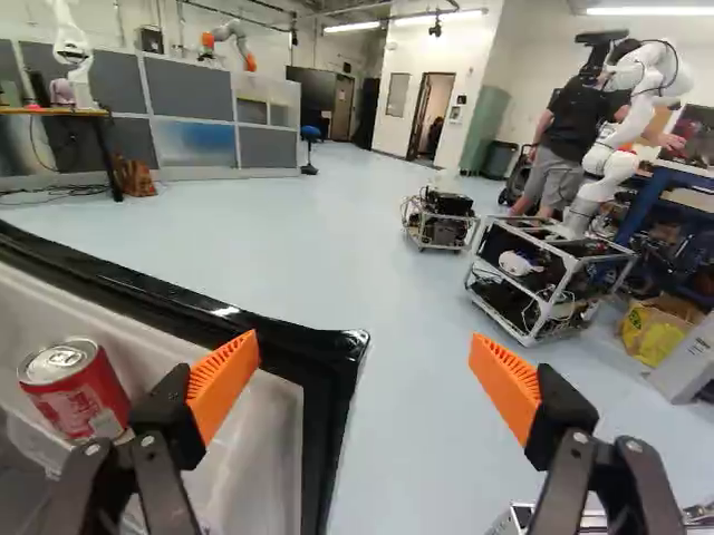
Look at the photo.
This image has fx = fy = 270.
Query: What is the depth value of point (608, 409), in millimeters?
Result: Depth: 1168 millimeters.
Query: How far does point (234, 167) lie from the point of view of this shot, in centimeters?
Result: Close to 344.0 centimeters.
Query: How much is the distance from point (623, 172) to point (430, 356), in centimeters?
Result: approx 126.0 centimeters
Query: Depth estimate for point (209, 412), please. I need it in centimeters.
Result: Roughly 12.1 centimeters.
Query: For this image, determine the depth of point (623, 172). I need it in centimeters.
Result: About 122.6 centimeters from the camera.
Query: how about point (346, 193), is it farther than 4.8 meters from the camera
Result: no
